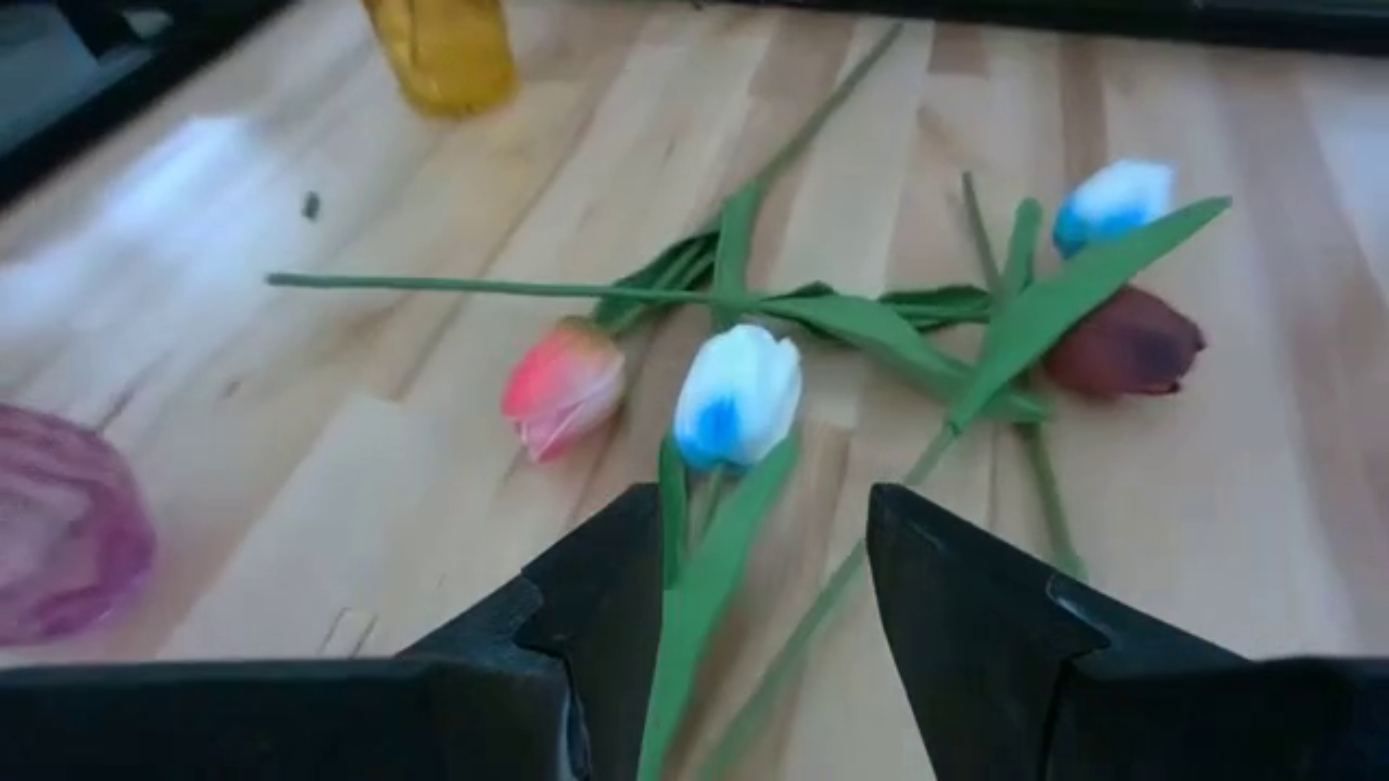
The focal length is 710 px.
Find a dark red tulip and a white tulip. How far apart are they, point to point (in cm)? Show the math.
Dark red tulip: at (1125, 354), depth ≈ 21.2 cm
White tulip: at (741, 393), depth ≈ 20.4 cm
Gap in the image plane ≈ 11.8 cm
Depth gap = 21.2 − 20.4 = 0.8 cm
Total distance = √(gap in the image plane² + depth gap²) = √(11.8² + 0.8²) = 11.8 cm
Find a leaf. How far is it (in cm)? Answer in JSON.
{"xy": [702, 595], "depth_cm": 18.2}
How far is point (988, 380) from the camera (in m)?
0.210
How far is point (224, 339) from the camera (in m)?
0.272
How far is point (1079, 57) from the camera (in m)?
0.370
